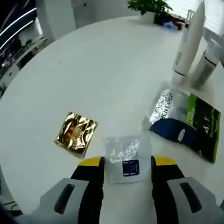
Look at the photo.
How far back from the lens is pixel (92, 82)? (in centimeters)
20 centimeters.
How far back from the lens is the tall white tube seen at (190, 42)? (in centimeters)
8 centimeters.
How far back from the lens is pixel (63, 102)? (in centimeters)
19 centimeters.
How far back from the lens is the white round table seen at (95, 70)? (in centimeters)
22 centimeters.
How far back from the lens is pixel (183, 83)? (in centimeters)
17 centimeters.
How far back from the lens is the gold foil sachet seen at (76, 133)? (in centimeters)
15 centimeters.
